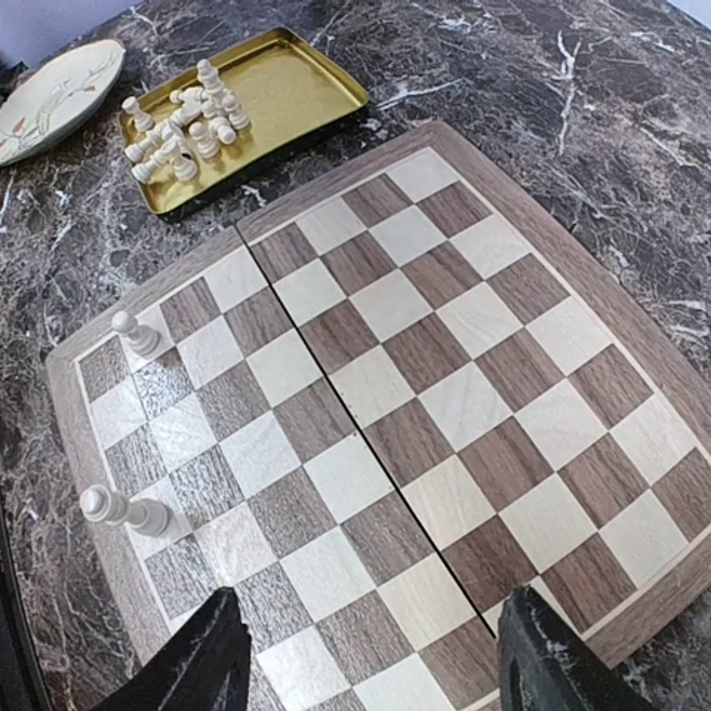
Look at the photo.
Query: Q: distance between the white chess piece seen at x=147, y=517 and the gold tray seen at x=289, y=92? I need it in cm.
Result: approximately 32.6 cm
